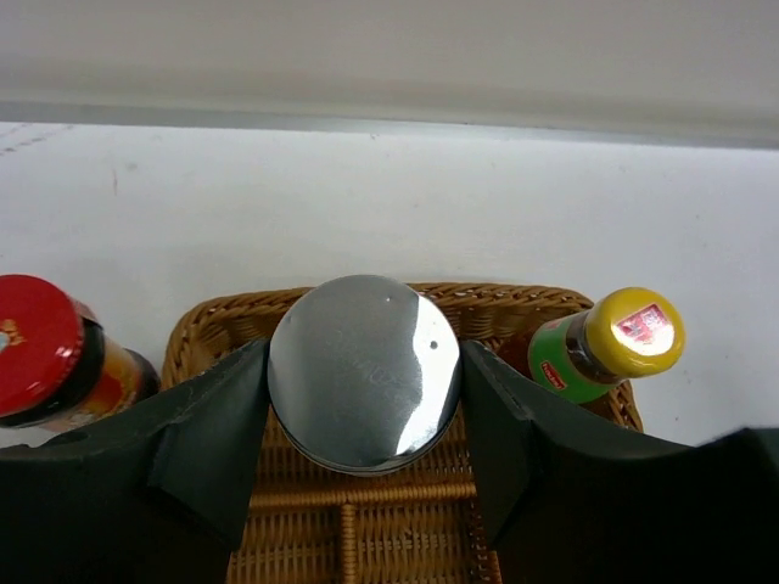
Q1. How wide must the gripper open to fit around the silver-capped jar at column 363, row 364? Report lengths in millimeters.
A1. 57 mm

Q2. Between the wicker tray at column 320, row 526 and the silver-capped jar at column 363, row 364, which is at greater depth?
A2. the wicker tray

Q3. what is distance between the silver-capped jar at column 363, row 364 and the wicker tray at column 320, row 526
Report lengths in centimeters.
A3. 20.9 cm

